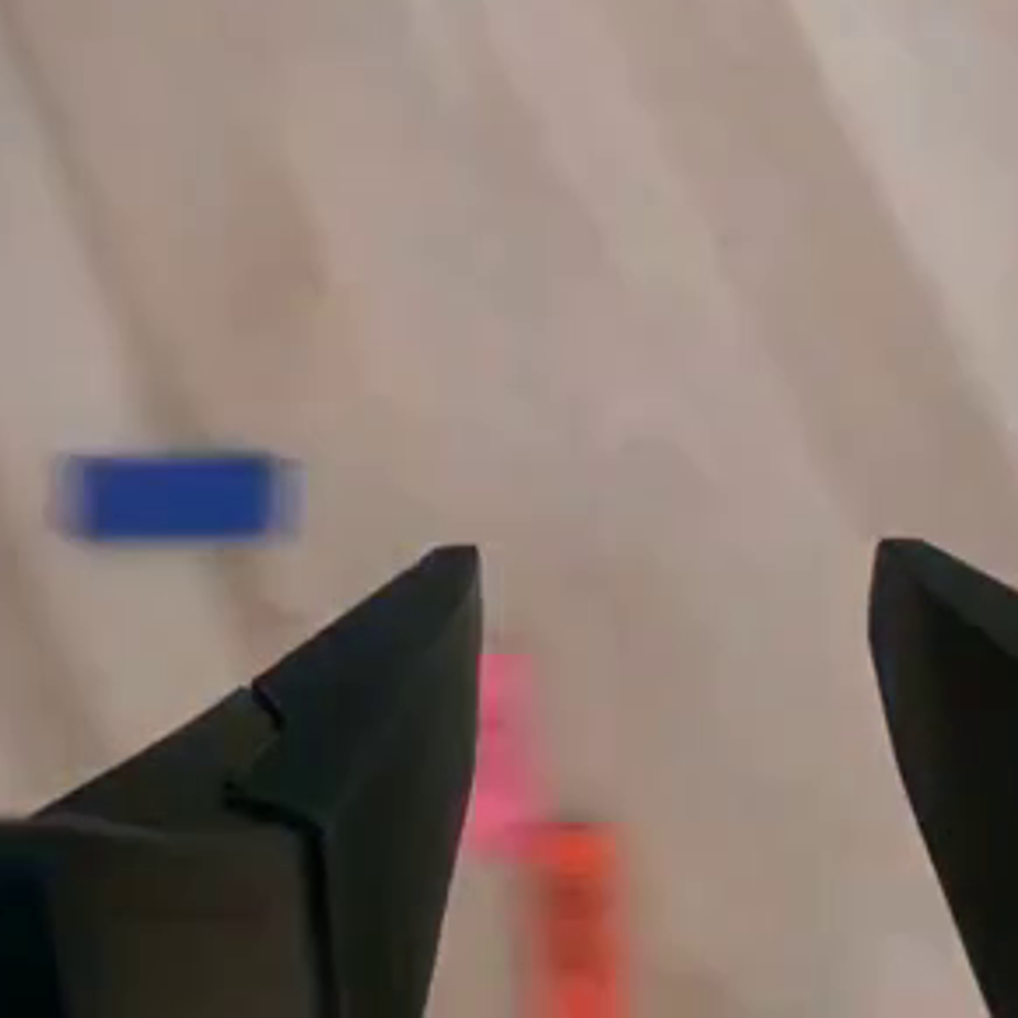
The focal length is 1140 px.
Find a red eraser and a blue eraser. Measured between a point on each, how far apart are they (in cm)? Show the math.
Red eraser: at (568, 914), depth: about 27.0 cm
Blue eraser: at (173, 491), depth: about 27.7 cm
Gap across the image: about 13.9 cm
Depth gap = 27.7 - 27.0 = 0.7 cm
Distance = sqrt(gap across the image^2 + depth gap^2) = sqrt(13.9^2 + 0.7^2) = 13.9 cm
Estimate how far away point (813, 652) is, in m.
0.282
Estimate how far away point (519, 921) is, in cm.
26.9
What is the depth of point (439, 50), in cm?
29.7
